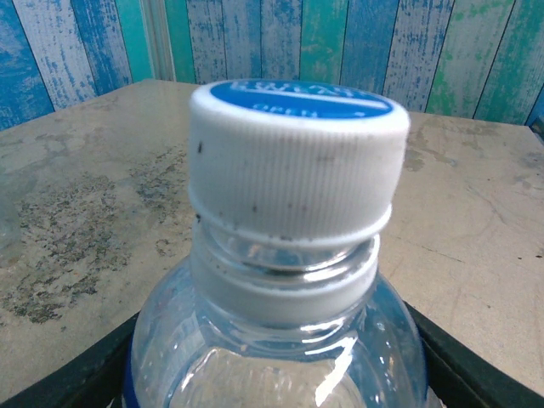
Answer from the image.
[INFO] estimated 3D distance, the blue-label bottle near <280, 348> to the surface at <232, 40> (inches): 27.8
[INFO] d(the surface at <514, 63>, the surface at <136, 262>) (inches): 24.3
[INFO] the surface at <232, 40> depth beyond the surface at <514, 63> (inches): 5.7
